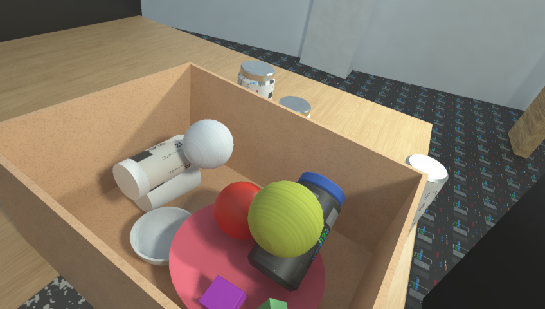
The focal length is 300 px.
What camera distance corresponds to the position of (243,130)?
50.7cm

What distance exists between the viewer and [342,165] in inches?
16.96

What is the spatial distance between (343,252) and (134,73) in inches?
26.76

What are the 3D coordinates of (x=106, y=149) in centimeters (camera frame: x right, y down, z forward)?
(-24.0, -0.7, 44.0)

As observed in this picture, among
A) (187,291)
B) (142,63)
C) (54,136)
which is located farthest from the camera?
(142,63)

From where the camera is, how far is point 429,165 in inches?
18.76

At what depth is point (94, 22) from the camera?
39.91 inches

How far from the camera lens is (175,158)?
40.5cm

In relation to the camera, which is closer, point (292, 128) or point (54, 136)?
point (54, 136)

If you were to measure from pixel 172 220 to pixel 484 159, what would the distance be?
7.805 ft

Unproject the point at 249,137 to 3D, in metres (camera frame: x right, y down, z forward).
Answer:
(-0.039, -0.028, 0.508)

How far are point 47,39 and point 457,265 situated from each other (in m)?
1.482

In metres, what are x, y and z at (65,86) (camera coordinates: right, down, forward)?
(-0.474, -0.155, 0.696)

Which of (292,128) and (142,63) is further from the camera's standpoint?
(142,63)

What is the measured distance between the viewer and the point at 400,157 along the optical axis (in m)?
0.703

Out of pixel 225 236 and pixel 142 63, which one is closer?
pixel 225 236

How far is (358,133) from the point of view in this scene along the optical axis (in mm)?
755

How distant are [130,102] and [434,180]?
0.458 metres

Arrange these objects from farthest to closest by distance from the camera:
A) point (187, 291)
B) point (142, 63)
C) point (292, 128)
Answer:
point (142, 63)
point (292, 128)
point (187, 291)

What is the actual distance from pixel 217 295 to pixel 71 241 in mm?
147

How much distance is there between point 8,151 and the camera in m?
0.331

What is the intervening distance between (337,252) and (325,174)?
12.2cm

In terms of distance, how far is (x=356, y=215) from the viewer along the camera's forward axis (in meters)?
0.459
